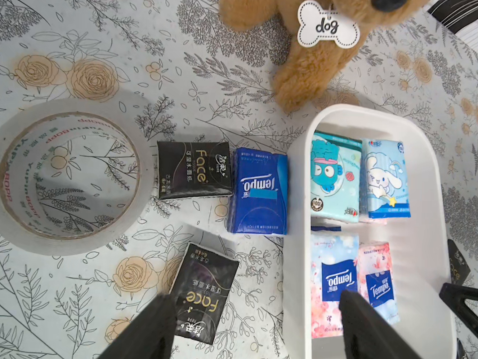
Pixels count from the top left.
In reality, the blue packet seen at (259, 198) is 0.052 m wide.
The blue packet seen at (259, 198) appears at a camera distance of 0.222 m.
